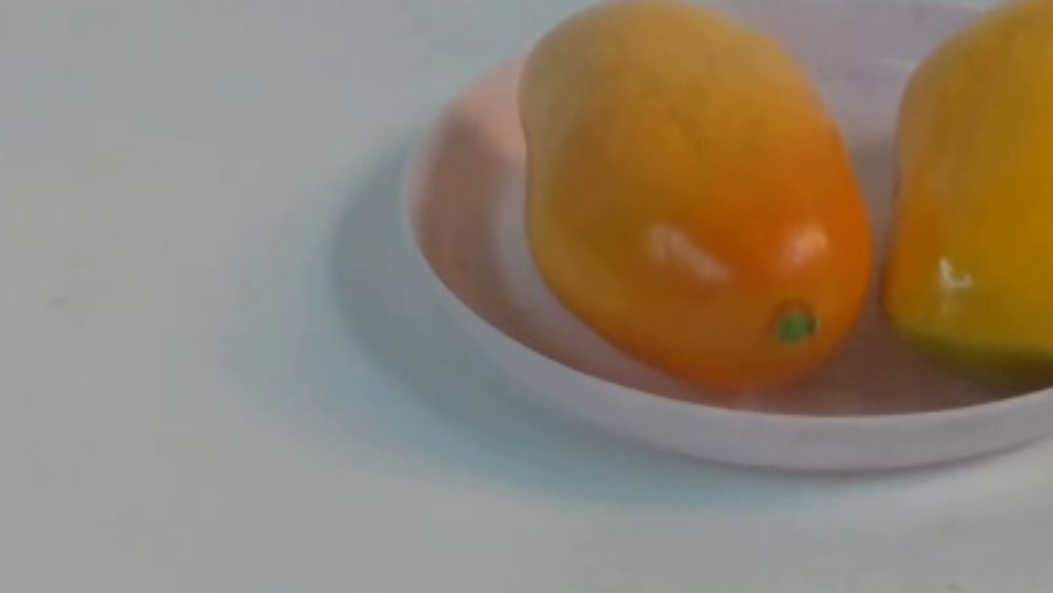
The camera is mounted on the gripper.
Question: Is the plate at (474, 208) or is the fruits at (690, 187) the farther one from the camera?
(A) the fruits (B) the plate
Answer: B

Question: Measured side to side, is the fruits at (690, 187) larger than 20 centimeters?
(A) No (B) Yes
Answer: A

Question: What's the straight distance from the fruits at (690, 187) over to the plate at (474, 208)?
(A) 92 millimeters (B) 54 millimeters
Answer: A

